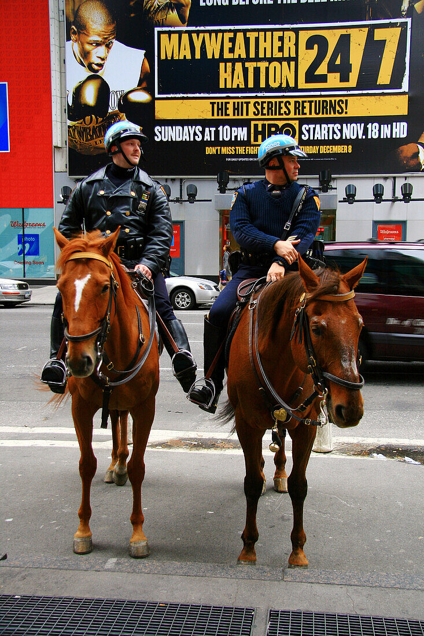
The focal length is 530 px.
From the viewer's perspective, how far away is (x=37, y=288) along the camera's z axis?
957 inches

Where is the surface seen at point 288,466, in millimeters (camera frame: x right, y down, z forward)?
(745, 1448, 5207)

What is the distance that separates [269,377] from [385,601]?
56.2 inches

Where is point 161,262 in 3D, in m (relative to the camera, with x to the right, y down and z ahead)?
(-0.41, -0.44, 4.25)

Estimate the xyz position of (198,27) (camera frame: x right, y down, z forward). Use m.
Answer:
(-0.58, -12.74, 23.39)

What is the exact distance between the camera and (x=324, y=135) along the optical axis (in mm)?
23438

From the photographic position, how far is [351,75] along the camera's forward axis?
22.9 meters

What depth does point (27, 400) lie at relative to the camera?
7.68m

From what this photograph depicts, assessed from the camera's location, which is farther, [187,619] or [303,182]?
[303,182]

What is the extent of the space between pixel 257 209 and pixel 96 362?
1977mm

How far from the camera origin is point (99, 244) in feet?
10.3

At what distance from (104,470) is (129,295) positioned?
2.29 m

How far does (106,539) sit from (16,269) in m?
23.6

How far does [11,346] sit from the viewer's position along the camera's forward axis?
11484 mm

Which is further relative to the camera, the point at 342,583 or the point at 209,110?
the point at 209,110

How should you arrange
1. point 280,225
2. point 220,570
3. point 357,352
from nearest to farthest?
point 357,352
point 220,570
point 280,225

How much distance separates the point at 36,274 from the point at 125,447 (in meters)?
22.1

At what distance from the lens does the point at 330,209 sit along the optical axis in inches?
925

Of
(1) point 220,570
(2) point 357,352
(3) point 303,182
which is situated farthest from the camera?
(3) point 303,182

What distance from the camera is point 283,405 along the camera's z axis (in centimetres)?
330

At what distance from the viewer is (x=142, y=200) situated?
431 centimetres

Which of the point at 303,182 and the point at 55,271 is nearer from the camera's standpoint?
the point at 55,271

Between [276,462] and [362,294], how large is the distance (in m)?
4.86
